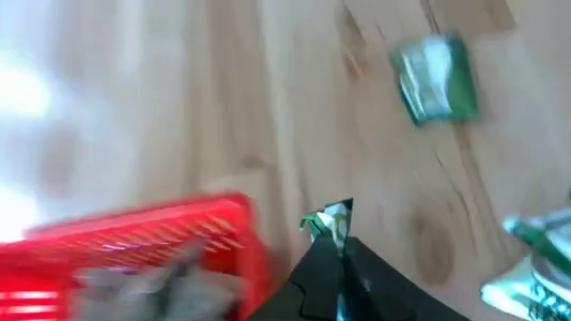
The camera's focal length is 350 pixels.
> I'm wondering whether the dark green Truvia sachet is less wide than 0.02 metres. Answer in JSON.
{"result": false}
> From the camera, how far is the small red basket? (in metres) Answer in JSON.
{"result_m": 0.179}
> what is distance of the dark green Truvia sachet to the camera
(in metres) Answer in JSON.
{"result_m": 0.174}
